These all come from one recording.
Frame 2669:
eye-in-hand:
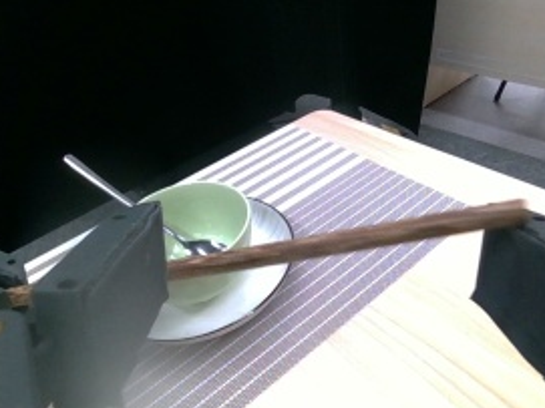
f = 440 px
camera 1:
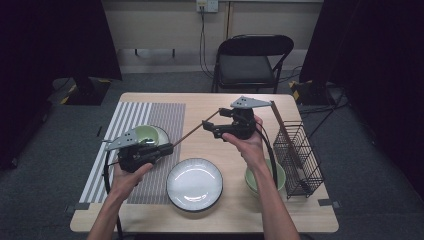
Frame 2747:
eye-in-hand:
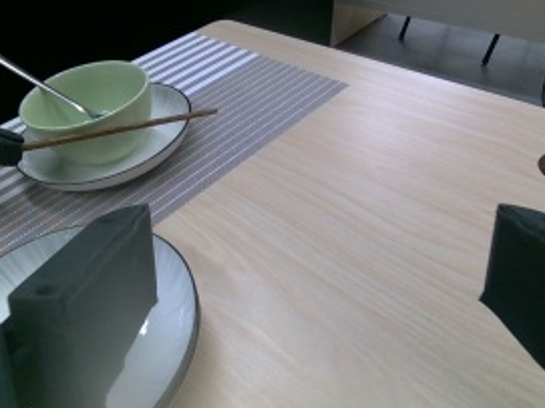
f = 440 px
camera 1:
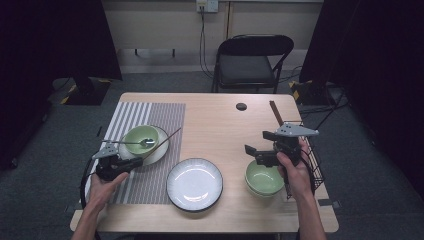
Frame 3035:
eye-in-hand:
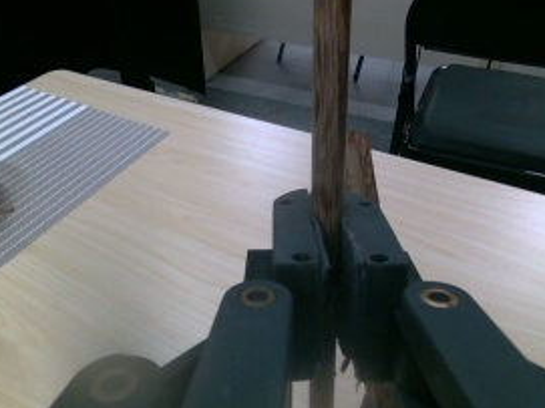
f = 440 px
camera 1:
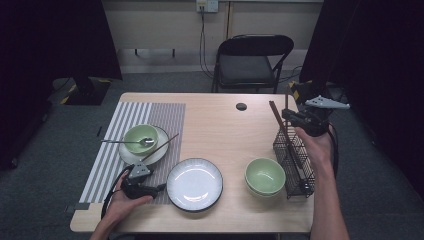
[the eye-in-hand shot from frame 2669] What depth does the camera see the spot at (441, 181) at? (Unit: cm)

47.6 cm.

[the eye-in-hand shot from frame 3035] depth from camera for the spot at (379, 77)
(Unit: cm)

196.1 cm.

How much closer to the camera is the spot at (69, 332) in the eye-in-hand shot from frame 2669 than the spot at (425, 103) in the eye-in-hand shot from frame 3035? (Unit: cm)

90.2 cm.

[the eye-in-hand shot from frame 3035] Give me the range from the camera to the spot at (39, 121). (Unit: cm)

58.6 cm.

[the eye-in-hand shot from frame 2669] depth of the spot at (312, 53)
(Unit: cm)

178.6 cm.

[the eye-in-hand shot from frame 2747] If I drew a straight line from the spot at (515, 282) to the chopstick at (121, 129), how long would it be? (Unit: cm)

37.1 cm.

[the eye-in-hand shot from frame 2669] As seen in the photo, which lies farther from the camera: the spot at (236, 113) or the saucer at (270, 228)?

The spot at (236, 113).

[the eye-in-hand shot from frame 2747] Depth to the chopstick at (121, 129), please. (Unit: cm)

39.7 cm.

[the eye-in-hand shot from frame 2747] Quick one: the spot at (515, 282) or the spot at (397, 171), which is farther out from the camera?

The spot at (397, 171).

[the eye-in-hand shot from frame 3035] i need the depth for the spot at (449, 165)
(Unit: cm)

87.2 cm.

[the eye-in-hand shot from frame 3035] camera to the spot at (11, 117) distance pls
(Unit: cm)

59.8 cm.

